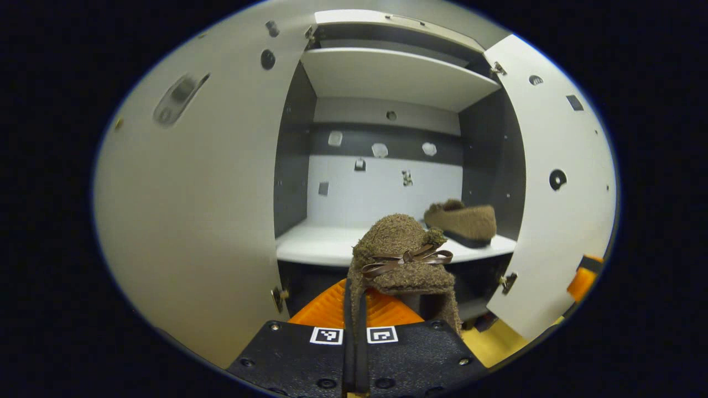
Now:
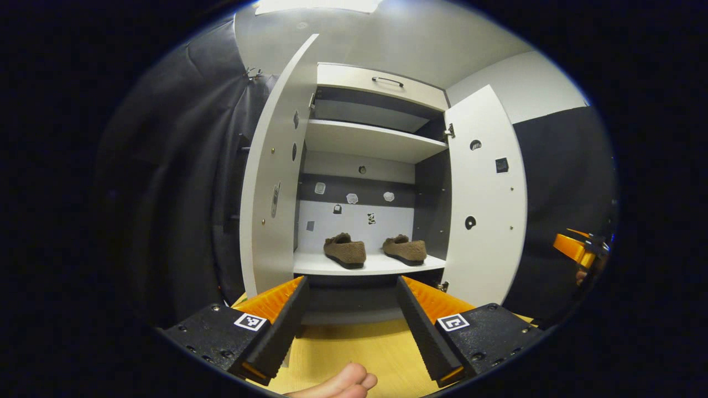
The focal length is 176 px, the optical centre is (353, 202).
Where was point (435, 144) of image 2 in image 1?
[483, 80]
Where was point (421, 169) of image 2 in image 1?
[467, 117]
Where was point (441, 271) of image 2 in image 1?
[508, 257]
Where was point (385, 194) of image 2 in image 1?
[424, 146]
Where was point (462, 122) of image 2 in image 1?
[510, 58]
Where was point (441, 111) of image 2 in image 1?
[479, 52]
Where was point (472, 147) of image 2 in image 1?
[533, 82]
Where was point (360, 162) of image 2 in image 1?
[388, 106]
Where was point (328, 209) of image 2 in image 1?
[347, 165]
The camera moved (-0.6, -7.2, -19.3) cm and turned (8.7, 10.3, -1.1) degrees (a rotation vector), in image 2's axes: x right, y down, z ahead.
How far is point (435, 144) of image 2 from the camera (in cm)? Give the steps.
Same point in image 1: (483, 80)
Lens distortion: too large to triangulate
Depth by eye ≈ 52.5 cm
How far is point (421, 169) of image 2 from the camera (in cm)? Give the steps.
Same point in image 1: (467, 117)
Lens distortion: too large to triangulate
Depth by eye ≈ 70.2 cm
